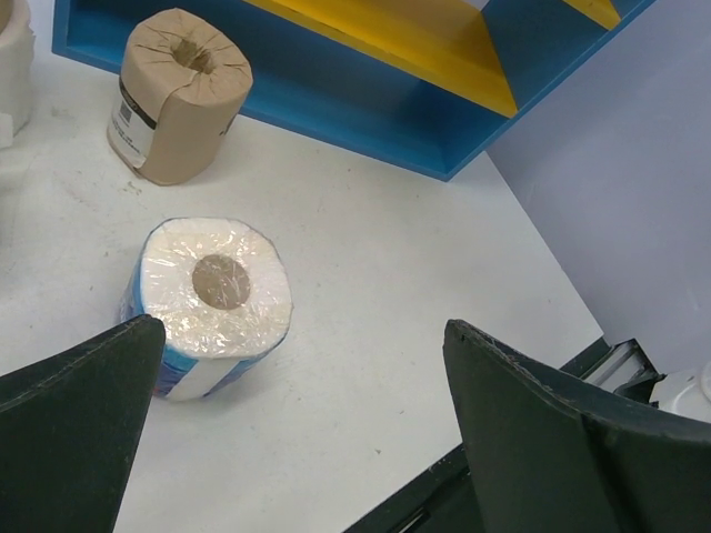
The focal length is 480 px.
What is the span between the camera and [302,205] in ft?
1.758

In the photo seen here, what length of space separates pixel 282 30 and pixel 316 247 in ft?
1.095

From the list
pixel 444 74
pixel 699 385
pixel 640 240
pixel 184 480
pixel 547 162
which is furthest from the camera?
pixel 547 162

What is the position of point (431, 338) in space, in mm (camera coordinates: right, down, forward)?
(84, 81, 548)

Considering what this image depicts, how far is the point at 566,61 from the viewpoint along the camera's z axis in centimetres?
55.6

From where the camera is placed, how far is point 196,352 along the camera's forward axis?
28.0 cm

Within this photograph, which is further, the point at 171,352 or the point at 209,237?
the point at 209,237

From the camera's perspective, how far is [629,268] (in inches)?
29.61

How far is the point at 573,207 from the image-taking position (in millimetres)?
791

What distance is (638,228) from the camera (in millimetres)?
733

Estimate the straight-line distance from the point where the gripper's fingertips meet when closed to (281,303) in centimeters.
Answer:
18.3

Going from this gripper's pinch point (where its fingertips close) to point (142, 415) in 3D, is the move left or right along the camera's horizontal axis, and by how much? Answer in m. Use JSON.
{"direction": "left", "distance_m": 0.043}

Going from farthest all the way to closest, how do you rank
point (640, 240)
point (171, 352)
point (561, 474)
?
point (640, 240)
point (171, 352)
point (561, 474)

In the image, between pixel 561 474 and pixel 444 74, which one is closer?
pixel 561 474

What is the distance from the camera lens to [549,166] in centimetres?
80.7

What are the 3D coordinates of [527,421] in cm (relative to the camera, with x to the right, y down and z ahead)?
(3.2, 2.9, 9.2)

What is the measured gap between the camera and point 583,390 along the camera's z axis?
0.302ft

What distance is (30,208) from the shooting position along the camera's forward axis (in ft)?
1.218

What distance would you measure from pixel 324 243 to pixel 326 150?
141 mm

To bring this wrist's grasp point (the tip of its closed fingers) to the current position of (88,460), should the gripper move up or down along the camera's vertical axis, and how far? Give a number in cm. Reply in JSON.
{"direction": "down", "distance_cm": 2.3}

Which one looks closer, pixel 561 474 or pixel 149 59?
pixel 561 474

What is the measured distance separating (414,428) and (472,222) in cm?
33.0

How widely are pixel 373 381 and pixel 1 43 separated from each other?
411mm

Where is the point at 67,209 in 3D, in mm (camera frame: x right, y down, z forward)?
(-244, -49, 388)

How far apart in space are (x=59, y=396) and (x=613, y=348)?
820 mm

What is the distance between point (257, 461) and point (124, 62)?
338 mm

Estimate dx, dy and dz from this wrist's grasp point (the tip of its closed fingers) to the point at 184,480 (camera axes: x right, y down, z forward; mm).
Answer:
(-109, 140, 196)
